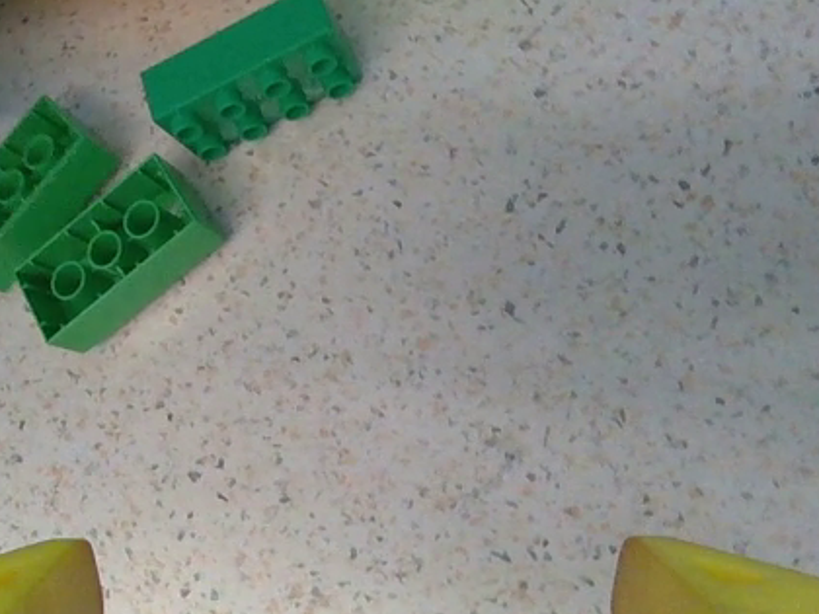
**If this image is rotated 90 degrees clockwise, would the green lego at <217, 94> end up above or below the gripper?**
Above.

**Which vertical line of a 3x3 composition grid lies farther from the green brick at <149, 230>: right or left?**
Right.

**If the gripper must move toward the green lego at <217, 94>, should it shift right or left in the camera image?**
Left.

